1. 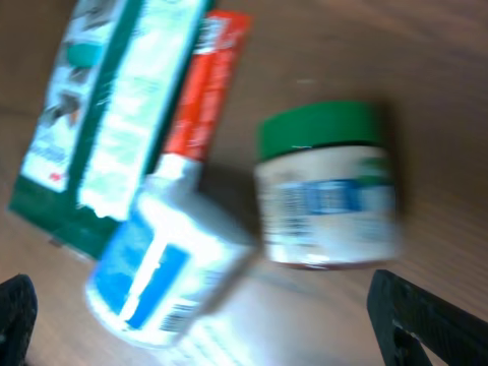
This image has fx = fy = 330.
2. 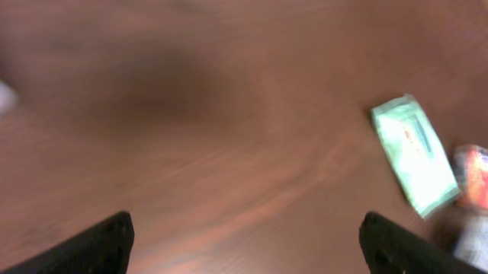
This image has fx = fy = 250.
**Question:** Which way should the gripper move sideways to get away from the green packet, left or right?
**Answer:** left

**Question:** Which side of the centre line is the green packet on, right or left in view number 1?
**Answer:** left

